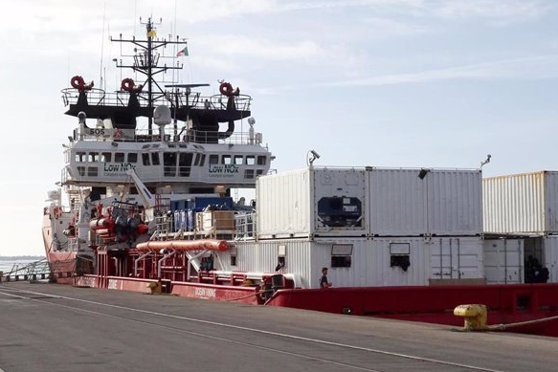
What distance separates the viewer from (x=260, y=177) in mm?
30146

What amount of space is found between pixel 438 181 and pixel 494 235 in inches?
108

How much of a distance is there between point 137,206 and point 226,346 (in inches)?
1118

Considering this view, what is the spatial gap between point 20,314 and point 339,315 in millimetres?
8352

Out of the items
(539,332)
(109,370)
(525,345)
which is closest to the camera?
(109,370)

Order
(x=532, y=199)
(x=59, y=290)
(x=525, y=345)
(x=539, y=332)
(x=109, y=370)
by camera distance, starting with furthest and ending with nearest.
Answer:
(x=59, y=290)
(x=532, y=199)
(x=539, y=332)
(x=525, y=345)
(x=109, y=370)

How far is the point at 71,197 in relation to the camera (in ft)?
175

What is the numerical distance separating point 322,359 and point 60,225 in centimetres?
4084

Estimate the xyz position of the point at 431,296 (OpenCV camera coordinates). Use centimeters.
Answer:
(399, 291, 2458)

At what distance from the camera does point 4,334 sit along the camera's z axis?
738 inches

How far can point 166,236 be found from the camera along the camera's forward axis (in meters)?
38.5

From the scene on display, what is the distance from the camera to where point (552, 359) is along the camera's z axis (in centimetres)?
1455

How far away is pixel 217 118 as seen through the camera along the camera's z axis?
51.3 meters

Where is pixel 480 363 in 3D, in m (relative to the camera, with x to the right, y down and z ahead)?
(2.95, 2.60, 13.72)

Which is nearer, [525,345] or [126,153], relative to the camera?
[525,345]

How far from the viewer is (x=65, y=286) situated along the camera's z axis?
46.9 metres

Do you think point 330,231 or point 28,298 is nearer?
point 330,231

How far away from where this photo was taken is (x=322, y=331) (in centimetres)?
1903

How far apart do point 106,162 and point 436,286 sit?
84.8ft

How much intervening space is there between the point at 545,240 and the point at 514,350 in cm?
1251

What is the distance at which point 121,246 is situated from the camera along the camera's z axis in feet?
140

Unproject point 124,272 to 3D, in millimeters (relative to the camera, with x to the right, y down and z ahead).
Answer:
(-7249, 4051, 44235)
